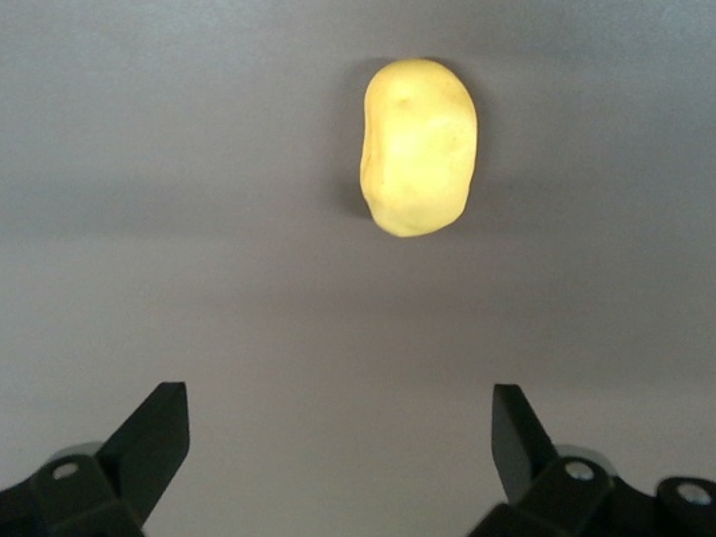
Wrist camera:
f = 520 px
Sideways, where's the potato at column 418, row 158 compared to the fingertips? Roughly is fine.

Right by 3 centimetres.

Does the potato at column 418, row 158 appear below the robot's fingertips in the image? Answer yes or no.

No.

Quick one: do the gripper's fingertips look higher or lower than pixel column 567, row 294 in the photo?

Lower.

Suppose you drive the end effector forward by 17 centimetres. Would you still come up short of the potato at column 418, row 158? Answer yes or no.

No.

